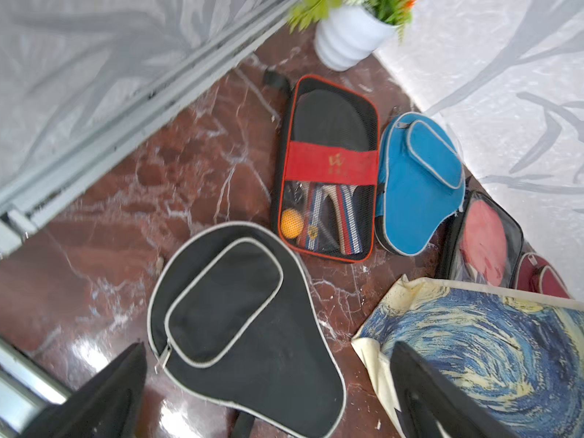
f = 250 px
Prompt: Depth to point (485, 392), please. Use a full sentence.
Response: Seen from the camera, point (485, 392) lies at a depth of 25.9 cm.

Prompt: Camera-to-point (292, 43) range? Use a full sentence.
Response: Point (292, 43) sits 44.6 cm from the camera.

Prompt: So is point (254, 243) further from the camera than 50 cm, would you say?
Response: no

Prompt: What depth would a depth sensor at the camera report for point (159, 373)? Use a full sentence.
Response: The estimated depth of point (159, 373) from the camera is 27.3 cm.

Prompt: Find the distance between point (292, 43) and point (18, 202). Use a full sentence.
Response: The estimated distance from point (18, 202) to point (292, 43) is 46.4 cm.

